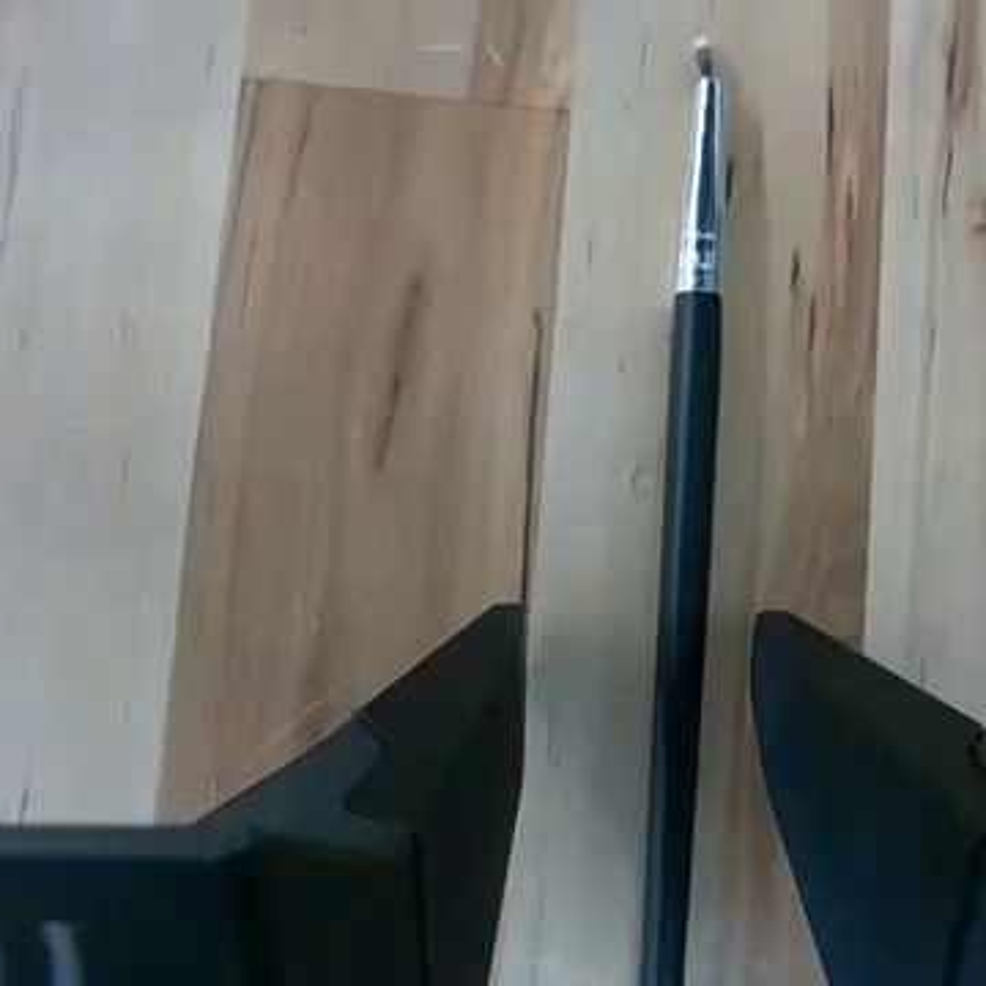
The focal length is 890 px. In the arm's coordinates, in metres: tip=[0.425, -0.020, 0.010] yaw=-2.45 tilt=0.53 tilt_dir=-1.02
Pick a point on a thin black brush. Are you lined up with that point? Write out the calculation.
Thin black brush: pixel (677, 521)
Going straight down, the gripper lands at: (657, 654)
Gap right in the image ≈ 0.002 m
Gap up in the image ≈ 0.017 m
Image right, in the arm's axes = (cos(yaw), sin(yaw)) = (cos(-2.45), sin(-2.45)) = (-0.770, -0.638)
Image up, in the arm's axes = (-sin(yaw), cos(yaw)) = (0.638, -0.770)
Move = gap right × image right + gap up × image up = 0.002 × (-0.770, -0.638) + 0.017 × (0.638, -0.770) = (0.009, -0.014) m
Goal = tip + move = (0.425, -0.020) + (0.009, -0.014) = (0.434, -0.034) m
Length of the move = √(0.009² + (-0.014)²) = 0.017 m
Lined up (within 0.02 m)? 0.017 < 0.02, so yes
